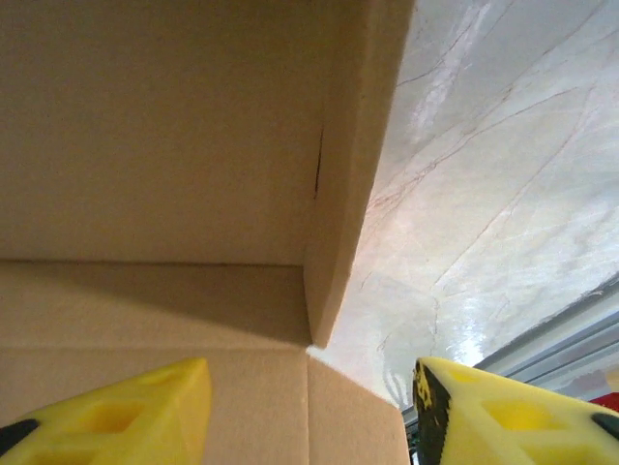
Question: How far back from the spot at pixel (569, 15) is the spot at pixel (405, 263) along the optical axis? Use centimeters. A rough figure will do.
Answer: 9 centimeters more distance.

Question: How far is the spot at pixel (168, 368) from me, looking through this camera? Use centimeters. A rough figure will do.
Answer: The camera is 8 centimeters from the spot at pixel (168, 368).

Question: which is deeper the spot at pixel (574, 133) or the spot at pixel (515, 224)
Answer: The spot at pixel (515, 224) is deeper.

